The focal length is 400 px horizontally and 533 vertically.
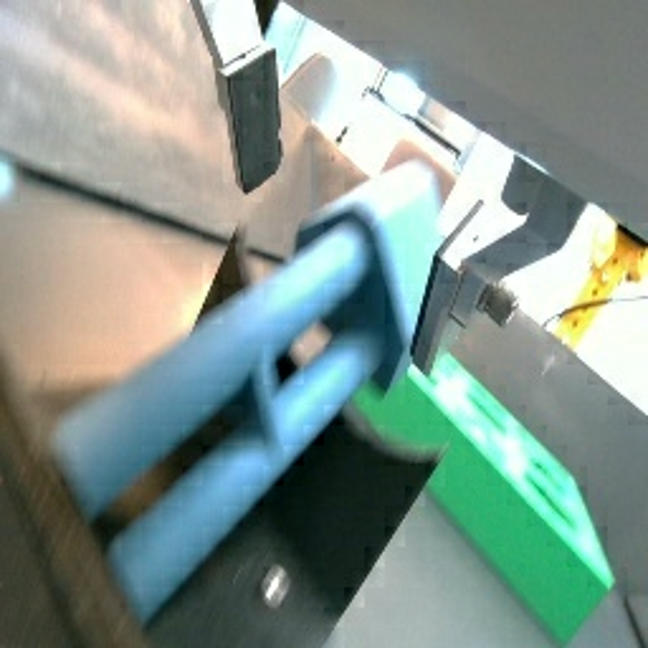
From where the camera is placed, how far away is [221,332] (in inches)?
4.48

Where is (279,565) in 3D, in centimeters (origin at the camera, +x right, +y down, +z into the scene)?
(-1.5, 7.4, 16.0)

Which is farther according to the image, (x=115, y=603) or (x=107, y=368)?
(x=107, y=368)

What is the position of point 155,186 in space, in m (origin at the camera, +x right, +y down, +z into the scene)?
(-0.147, -0.095, 0.359)

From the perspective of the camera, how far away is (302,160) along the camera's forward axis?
63.9 cm

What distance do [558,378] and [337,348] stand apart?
46.8 centimetres

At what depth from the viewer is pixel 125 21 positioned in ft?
1.157

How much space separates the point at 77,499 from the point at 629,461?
0.574m

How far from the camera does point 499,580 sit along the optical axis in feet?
0.953

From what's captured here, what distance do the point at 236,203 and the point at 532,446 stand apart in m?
0.398

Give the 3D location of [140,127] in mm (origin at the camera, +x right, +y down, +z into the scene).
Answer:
(-158, -132, 351)

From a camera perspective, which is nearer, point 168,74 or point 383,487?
point 383,487

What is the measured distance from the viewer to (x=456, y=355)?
55.2 centimetres

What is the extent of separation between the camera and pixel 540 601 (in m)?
0.283

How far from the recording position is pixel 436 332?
120 mm

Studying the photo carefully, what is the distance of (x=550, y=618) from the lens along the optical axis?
0.280 meters

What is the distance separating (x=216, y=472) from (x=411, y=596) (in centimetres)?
14.7

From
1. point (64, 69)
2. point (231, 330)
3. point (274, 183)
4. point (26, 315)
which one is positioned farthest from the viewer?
point (274, 183)

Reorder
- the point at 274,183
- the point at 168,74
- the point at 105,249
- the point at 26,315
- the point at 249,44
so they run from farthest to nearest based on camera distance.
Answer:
the point at 274,183, the point at 168,74, the point at 105,249, the point at 26,315, the point at 249,44

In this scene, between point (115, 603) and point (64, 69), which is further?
point (64, 69)

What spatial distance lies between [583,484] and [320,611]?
458 millimetres

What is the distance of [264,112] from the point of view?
14.8 cm

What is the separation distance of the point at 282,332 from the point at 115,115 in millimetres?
293
